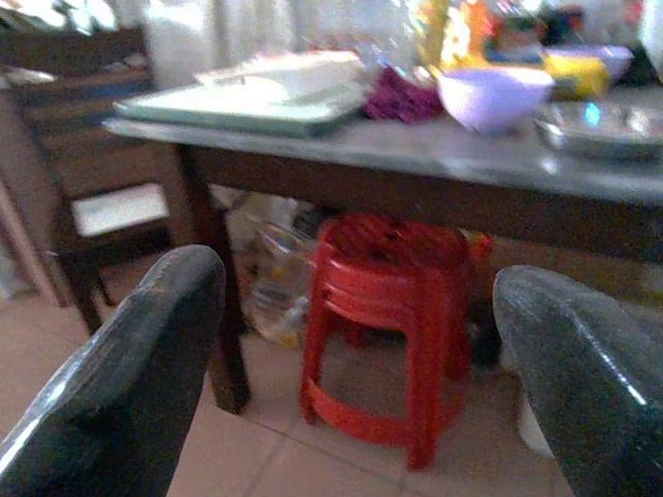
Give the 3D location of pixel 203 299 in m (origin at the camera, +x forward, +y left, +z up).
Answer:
(0.084, 0.026, -0.011)

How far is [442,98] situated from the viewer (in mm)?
548

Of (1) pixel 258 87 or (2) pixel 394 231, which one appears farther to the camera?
(2) pixel 394 231

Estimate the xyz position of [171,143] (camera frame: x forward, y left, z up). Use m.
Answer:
(0.636, 0.249, 0.156)

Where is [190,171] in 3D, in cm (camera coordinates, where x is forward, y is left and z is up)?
(67.3, 23.4, 12.0)

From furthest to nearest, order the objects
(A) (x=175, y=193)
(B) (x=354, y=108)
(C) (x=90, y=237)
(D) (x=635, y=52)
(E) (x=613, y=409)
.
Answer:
(C) (x=90, y=237) → (D) (x=635, y=52) → (A) (x=175, y=193) → (B) (x=354, y=108) → (E) (x=613, y=409)

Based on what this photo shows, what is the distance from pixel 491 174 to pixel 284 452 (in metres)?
0.783

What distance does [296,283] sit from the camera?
1.076 metres

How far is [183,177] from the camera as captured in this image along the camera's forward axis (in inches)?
26.63

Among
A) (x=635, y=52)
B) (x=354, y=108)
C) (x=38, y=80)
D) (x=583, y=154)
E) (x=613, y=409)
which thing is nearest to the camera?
(x=613, y=409)

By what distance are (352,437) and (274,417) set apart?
0.646 ft

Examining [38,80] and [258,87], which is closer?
[258,87]

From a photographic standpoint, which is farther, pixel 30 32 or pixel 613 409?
pixel 30 32

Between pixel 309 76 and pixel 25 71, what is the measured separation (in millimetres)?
859

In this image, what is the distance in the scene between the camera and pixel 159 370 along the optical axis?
0.065 metres

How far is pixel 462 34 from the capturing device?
0.806m

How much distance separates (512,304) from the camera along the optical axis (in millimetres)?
90

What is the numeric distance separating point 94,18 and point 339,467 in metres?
1.483

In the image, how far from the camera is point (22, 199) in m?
1.200

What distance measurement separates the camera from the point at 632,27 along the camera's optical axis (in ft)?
2.662

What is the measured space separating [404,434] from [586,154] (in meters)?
0.641

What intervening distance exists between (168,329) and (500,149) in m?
0.476

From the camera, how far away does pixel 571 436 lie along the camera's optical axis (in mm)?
71
